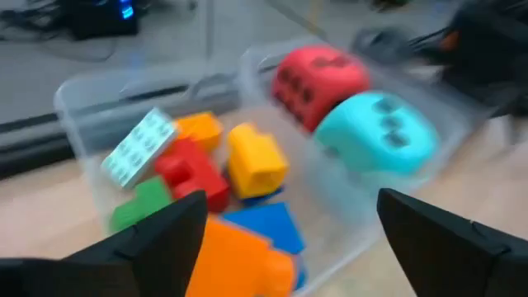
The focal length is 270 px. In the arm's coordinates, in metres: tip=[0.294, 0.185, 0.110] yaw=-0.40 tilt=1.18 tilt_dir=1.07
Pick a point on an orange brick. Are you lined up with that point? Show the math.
Orange brick: pixel (243, 264)
Spot straight below the gripper: (259, 260)
Gap right in the picture ≈ -0.008 m
Gap up in the picture ≈ -0.002 m
Picture right, in the arm's axes = (cos(yaw), sin(yaw)) = (cos(-0.40), sin(-0.40)) = (0.921, -0.389)
Picture up, in the arm's axes = (-sin(yaw), cos(yaw)) = (0.389, 0.921)
Move = gap right × picture right + gap up × picture up = -0.008 × (0.921, -0.389) + (-0.002) × (0.389, 0.921) = (-0.008, 0.001) m
New position = tip + move = (0.294, 0.185) + (-0.008, 0.001) = (0.286, 0.186) m
Length of the move = √((-0.008)² + 0.001²) = 0.008 m
Lined up (within 0.02 m)? 0.008 < 0.02, so yes
